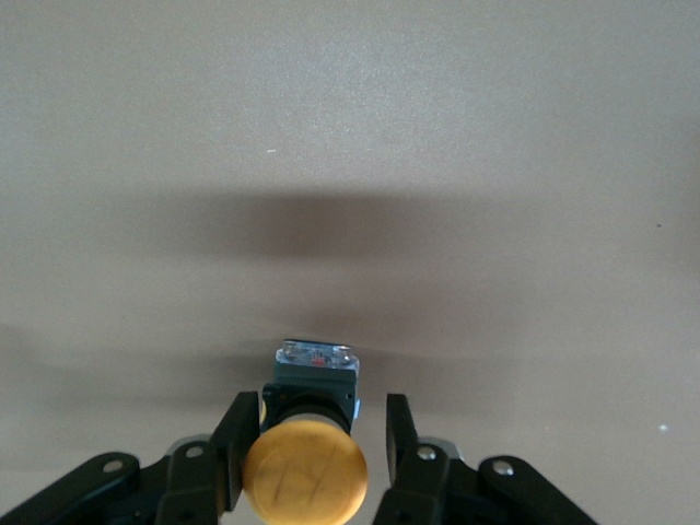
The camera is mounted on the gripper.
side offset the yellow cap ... 0.4 cm left
